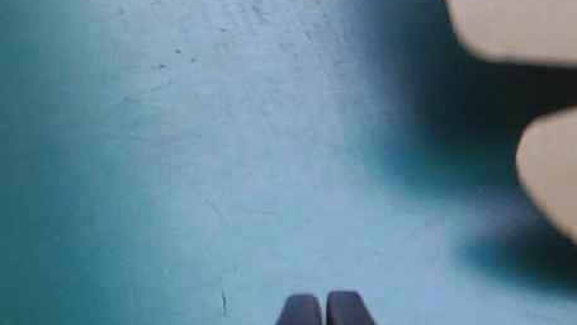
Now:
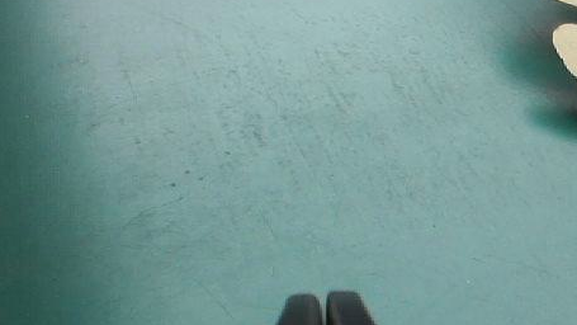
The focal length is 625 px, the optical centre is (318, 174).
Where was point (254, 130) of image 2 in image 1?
[253, 3]
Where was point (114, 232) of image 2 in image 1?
[97, 120]
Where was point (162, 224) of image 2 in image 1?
[150, 112]
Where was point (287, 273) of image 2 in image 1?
[286, 174]
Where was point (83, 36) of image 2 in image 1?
out of view
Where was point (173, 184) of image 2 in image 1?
[161, 66]
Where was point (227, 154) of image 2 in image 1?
[223, 32]
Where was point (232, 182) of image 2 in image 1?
[228, 66]
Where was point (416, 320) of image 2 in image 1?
[422, 231]
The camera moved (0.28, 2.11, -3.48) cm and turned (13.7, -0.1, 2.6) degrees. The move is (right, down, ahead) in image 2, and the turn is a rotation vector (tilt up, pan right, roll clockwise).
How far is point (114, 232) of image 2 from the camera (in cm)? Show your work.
Match in image 1: (97, 120)
Lens distortion: small
With the camera's turn undone = (97, 120) rotated by (-13.7, 0.1, -2.6) degrees = (97, 281)
Shift in y = 281 - 232 = 49 px
Pixels from centre = 281 - 174 = 107 px
Depth = (focal length * move down - pixels from centre * move ahead) / shift = (625 * 2.11 - 107 * (-3.48)) / 49 = (1318.75 - (-372.36)) / 49 = 1691.11 / 49 = 34.5 cm
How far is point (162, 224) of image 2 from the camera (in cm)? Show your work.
Match in image 1: (150, 112)
Lens distortion: small
With the camera's turn undone = (150, 112) rotated by (-13.7, 0.1, -2.6) degrees = (151, 270)
Shift in y = 270 - 224 = 46 px
Pixels from centre = 270 - 174 = 96 px
Depth = (focal length * move down - pixels from centre * move ahead) / shift = (625 * 2.11 - 96 * (-3.48)) / 46 = (1318.75 - (-334.08)) / 46 = 1652.83 / 46 = 35.9 cm
